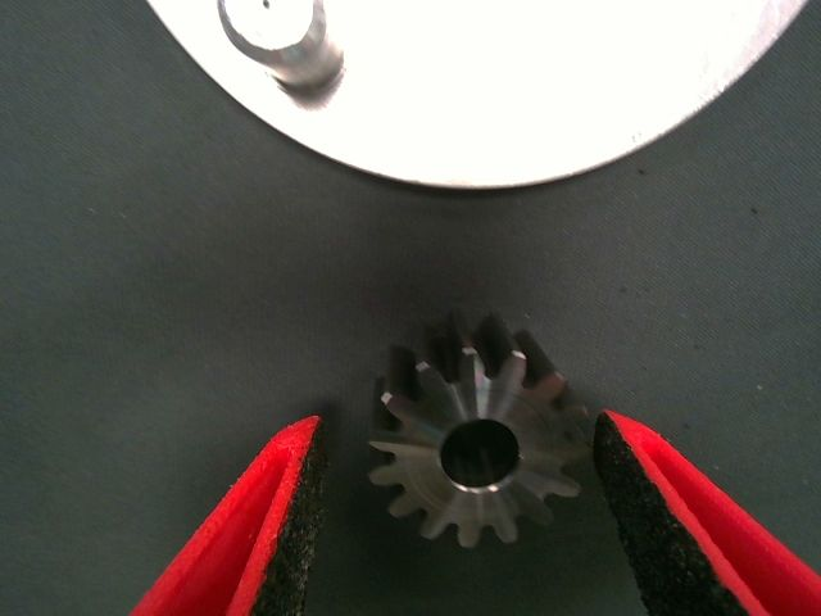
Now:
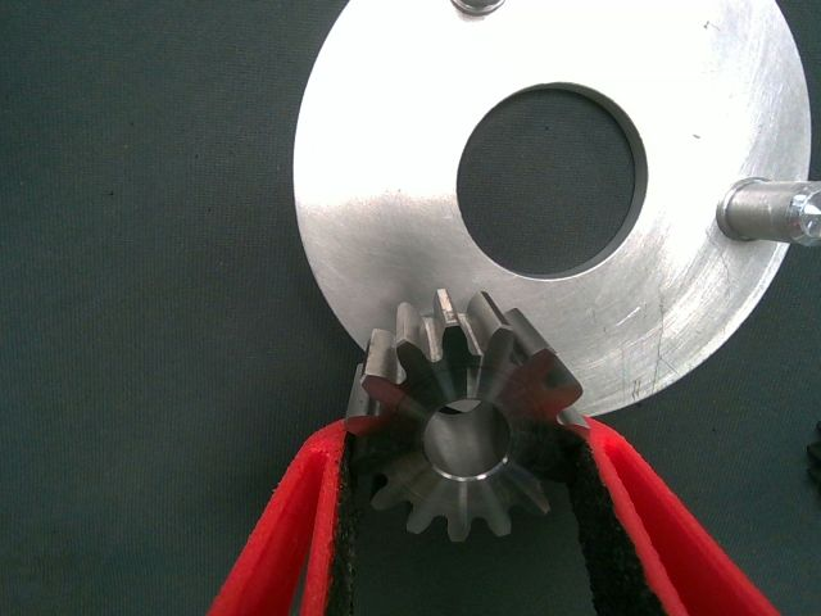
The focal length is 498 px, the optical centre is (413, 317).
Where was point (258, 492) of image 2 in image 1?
[86, 317]
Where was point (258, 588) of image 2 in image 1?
on the gripper
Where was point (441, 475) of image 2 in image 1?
moved
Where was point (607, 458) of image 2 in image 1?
on the gripper
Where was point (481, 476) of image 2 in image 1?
moved
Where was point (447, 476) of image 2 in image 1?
moved
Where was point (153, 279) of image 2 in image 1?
out of view
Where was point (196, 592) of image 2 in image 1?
[21, 472]
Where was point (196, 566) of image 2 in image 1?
[16, 435]
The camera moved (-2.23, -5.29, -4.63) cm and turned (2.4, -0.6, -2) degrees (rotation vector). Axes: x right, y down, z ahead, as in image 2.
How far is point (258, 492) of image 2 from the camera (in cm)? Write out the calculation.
In image 1: (86, 317)
Lens distortion: small
With the camera's turn undone = (86, 317) rotated by (-2.4, 0.6, 2) degrees = (93, 327)
Parallax in x = 93 - 258 = -165 px
Pixels from centre = 93 - 413 = -320 px
Depth = (focal length * move right - pixels from centre * move ahead) / parallax = (498 * (-2.23) - (-320) * (-4.63)) / (-165) = (-1110.54 - 1481.6) / (-165) = -2592.14 / (-165) = 15.7 cm
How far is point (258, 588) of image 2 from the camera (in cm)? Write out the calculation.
In image 1: it moves with the camera, so can't triangulate
Depth ≈ 6.3 cm
